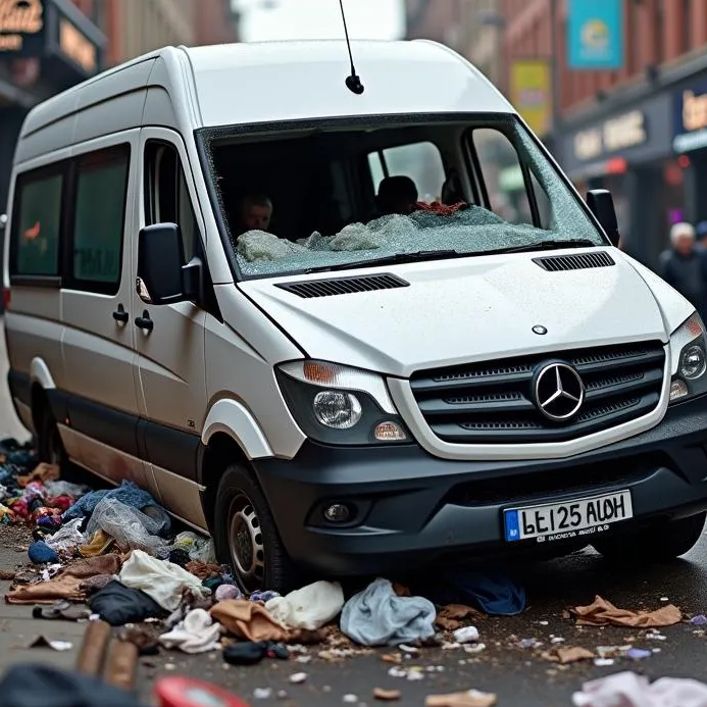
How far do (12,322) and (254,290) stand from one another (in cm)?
493

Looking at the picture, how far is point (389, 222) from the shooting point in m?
7.24

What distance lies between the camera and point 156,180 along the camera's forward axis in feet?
25.4

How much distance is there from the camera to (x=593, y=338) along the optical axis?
20.4ft

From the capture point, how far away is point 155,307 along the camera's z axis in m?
7.50

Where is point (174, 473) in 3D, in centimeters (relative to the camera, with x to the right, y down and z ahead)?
(-85, 57, 735)

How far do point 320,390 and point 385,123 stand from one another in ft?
6.46

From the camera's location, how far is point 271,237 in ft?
23.0

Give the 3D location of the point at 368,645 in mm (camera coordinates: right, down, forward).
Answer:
(58, 1102, 5863)

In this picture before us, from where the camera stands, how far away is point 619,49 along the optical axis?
34.6m

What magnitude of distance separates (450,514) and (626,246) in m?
31.4

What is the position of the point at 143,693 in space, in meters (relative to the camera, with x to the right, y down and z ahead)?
(-0.72, 1.16, 5.33)

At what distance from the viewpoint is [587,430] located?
6125 mm

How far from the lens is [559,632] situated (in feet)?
19.7

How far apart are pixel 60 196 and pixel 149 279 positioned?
3307mm

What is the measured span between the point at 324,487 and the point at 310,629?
568mm

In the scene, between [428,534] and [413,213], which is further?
[413,213]

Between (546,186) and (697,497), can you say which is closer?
(697,497)

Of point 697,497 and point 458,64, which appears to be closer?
point 697,497

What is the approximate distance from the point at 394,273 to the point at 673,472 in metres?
1.44

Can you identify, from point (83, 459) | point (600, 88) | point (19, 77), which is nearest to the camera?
point (83, 459)

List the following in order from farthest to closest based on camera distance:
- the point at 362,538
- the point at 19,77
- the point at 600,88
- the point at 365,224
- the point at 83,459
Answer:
the point at 600,88
the point at 19,77
the point at 83,459
the point at 365,224
the point at 362,538

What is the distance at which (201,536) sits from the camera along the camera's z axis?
772cm
